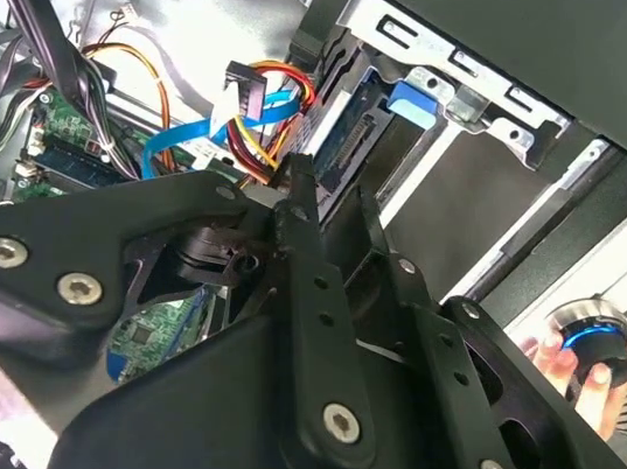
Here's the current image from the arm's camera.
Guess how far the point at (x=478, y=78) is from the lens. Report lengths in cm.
14.2 cm.
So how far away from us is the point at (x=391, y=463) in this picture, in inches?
2.8 in.
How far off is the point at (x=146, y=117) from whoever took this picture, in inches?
12.4 in.
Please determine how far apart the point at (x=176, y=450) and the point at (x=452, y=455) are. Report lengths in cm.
4.0 cm.
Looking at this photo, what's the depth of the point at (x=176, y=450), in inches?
2.2 in.
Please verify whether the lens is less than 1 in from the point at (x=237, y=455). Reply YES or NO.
NO.
